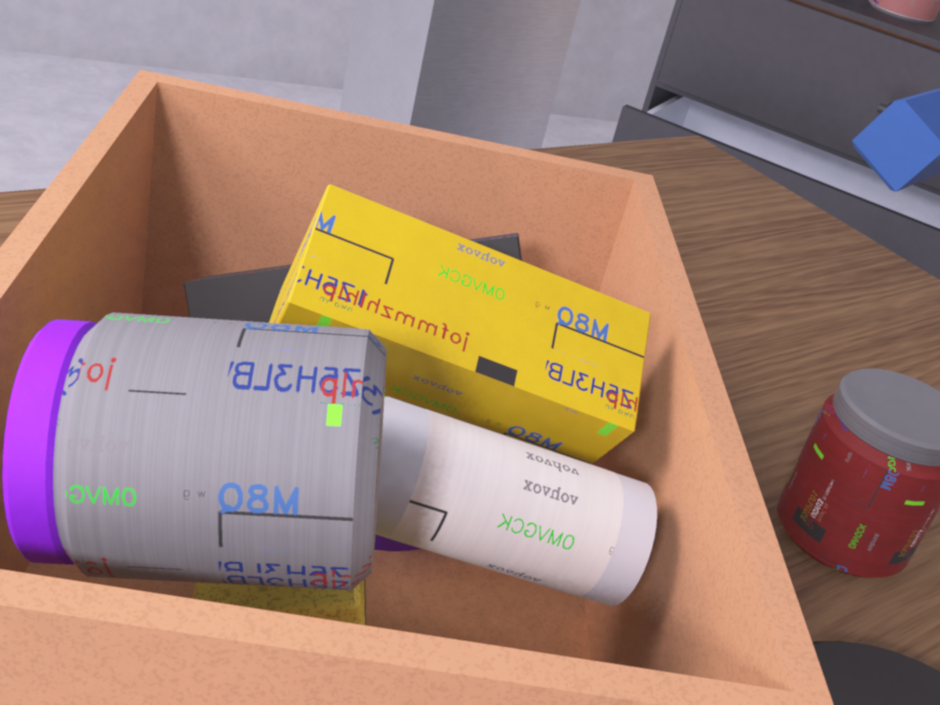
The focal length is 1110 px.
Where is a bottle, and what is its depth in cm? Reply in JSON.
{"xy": [511, 506], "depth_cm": 42.8}
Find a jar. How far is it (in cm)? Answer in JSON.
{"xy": [197, 450], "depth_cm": 32.8}
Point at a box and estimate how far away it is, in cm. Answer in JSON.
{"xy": [472, 327], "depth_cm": 46.4}
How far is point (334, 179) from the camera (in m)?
0.646
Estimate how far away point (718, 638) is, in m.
0.393
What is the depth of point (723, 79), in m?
1.449
